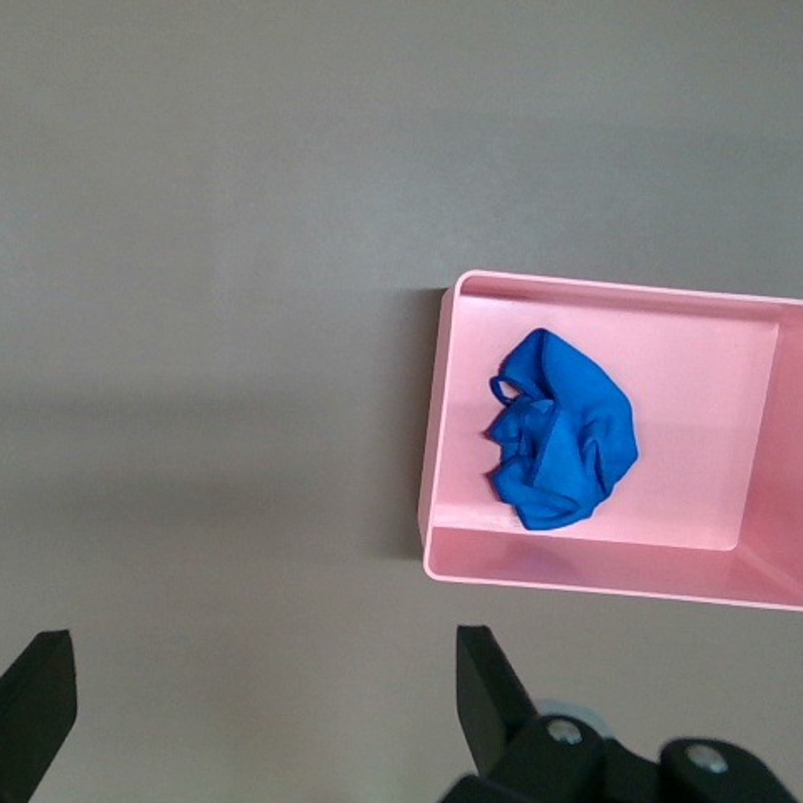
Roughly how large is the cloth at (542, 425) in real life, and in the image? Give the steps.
True span ≈ 14.6 cm
Edge pixels: (494, 377), (610, 493)
Span in the image = √((610 − 494)² + (493 − 377)²) = 164 px
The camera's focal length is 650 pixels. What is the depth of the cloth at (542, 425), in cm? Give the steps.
Depth = focal length × true span ÷ span in the image = 650 × 14.6 ÷ 164 = 57.9 cm
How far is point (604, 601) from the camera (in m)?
0.62
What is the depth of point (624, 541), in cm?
60.9
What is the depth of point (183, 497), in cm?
61.4
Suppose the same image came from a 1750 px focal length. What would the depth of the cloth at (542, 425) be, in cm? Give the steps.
Depth = focal length × true span ÷ span in the image = 1750 × 14.6 ÷ 164 = 155.8 cm
